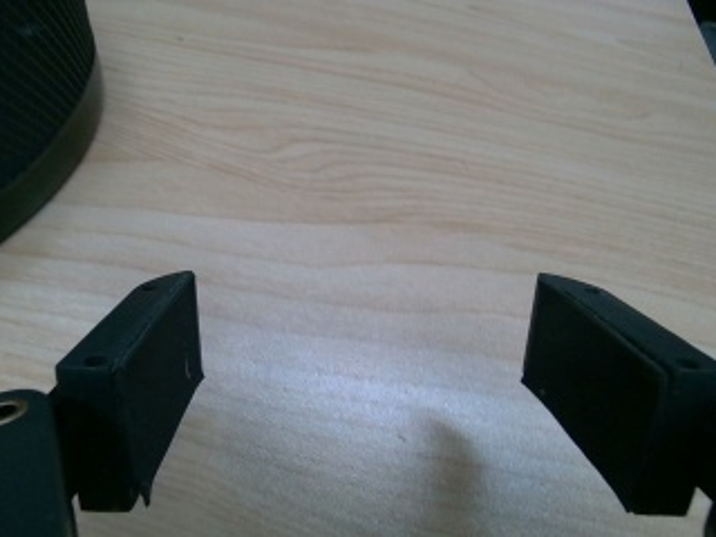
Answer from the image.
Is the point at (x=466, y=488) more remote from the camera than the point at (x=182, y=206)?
Nope.

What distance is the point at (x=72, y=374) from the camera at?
2.4 inches.

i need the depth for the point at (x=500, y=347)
5.3 inches.

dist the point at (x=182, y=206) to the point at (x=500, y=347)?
4.0 inches.

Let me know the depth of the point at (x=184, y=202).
5.8 inches.

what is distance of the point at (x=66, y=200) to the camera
5.5 inches.

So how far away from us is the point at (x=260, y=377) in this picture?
4.7 inches.

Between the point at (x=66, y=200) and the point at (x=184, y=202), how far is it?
1.4 inches.

